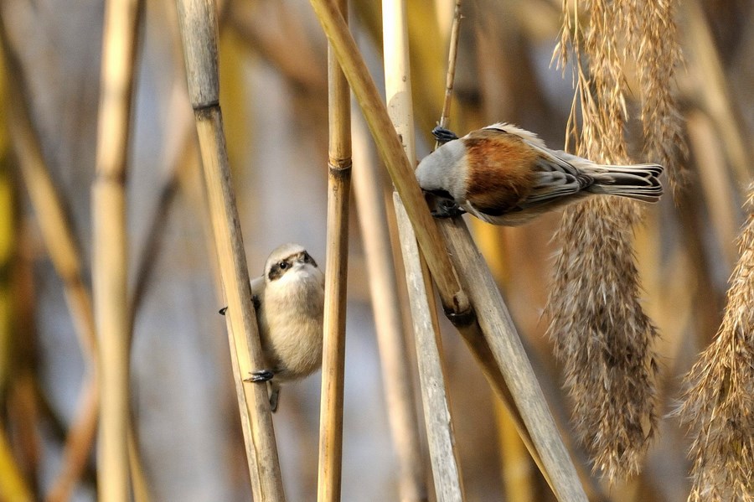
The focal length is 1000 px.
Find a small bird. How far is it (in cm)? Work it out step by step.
Position in the image: (521, 176)
Endpoints: (415, 171), (660, 184)
Size in pixels = sqrt((660 - 415)^2 + (184 - 171)^2) = 245 px
Physical size ≈ 9.8 cm
Distance = focal length * physical size / size in pixels = 1000 * 9.8 / 245 = 40.0 cm
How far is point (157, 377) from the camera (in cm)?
58.2
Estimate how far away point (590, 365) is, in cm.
43.0
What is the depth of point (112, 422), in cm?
50.0
